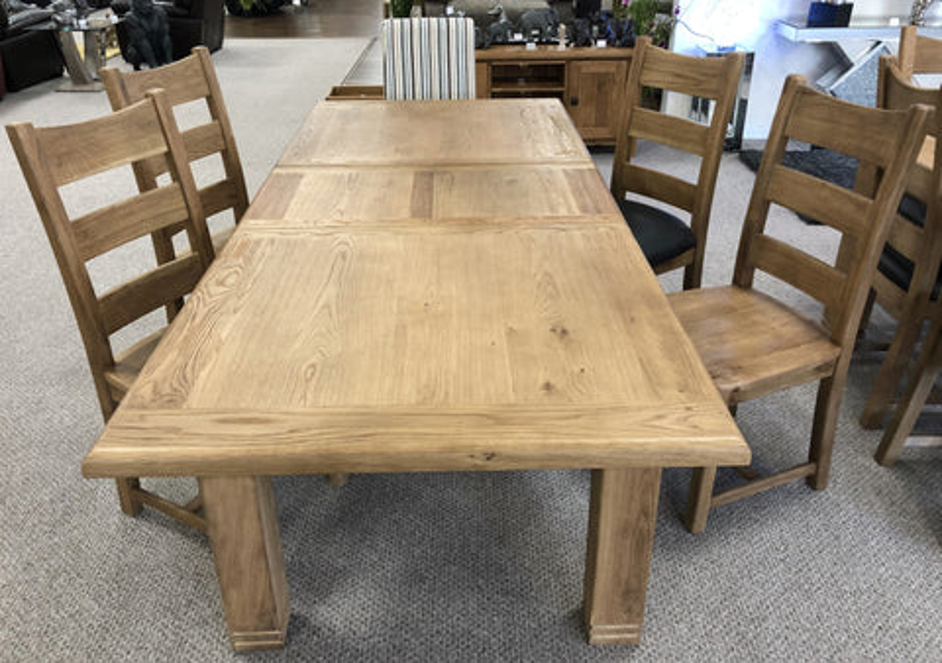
Let me know the depth of the wooden dining table near x=424, y=342. Answer in metres. A rough figure will do. -> 2.0 m.
Check whether the width of the wooden dining table near x=424, y=342 is under 2.4 m. -> Yes.
